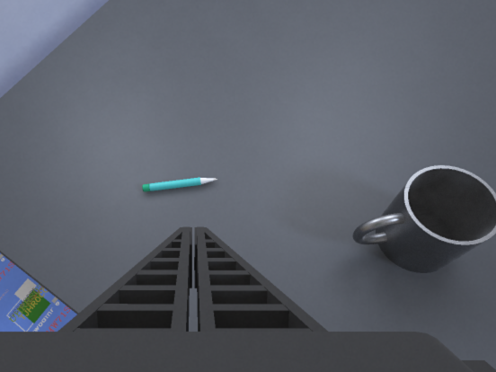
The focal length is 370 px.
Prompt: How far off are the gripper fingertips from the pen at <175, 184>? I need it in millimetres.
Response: Around 276 millimetres

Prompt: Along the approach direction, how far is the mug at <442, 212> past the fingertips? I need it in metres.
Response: Around 0.214 metres

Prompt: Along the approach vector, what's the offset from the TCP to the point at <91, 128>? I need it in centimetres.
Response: Around 35.3 centimetres

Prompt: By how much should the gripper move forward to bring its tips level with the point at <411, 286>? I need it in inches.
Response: Around 7.1 inches

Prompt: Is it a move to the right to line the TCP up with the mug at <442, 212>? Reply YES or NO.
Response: YES

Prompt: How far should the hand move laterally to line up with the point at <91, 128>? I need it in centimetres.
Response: Left 13.6 centimetres

